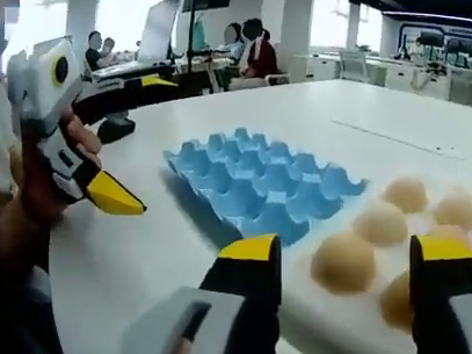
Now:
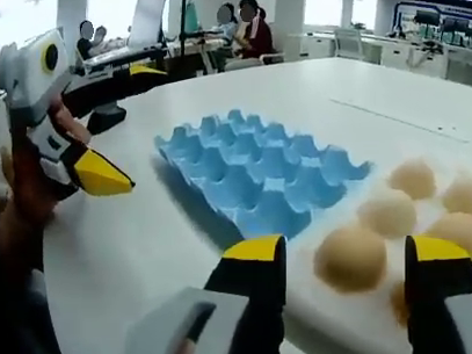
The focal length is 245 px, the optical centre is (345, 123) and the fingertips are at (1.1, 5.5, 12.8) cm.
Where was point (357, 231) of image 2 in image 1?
[350, 239]
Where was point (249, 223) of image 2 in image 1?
[252, 231]
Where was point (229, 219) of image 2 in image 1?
[234, 227]
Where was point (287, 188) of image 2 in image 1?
[288, 201]
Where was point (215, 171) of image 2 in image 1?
[221, 184]
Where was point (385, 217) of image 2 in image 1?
[377, 228]
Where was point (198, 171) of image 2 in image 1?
[206, 183]
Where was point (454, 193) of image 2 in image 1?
[444, 207]
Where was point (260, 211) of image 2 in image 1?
[262, 221]
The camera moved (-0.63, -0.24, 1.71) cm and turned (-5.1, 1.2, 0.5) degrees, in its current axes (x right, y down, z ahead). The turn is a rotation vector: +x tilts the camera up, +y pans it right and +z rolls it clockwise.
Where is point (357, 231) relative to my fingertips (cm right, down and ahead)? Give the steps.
Match in image 1: (350, 239)
Lens distortion: too large to triangulate
Depth ≈ 13.3 cm
Right of the camera ≈ 0.7 cm
Down from the camera ≈ 6.3 cm
Offset = (right, down, depth) − fingertips = (0.7, 6.3, 13.3) − (1.1, 5.5, 12.8) = (-0.4, 0.8, 0.5) cm
Between the fingers? maybe
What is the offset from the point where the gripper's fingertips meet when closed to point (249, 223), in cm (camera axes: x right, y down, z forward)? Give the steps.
Match in image 1: (252, 231)
Lens distortion: too large to triangulate
Depth ≈ 16.0 cm
Right of the camera ≈ -7.1 cm
Down from the camera ≈ 7.3 cm
Offset = (right, down, depth) − fingertips = (-7.1, 7.3, 16.0) − (1.1, 5.5, 12.8) = (-8.2, 1.8, 3.2) cm
Between the fingers? no
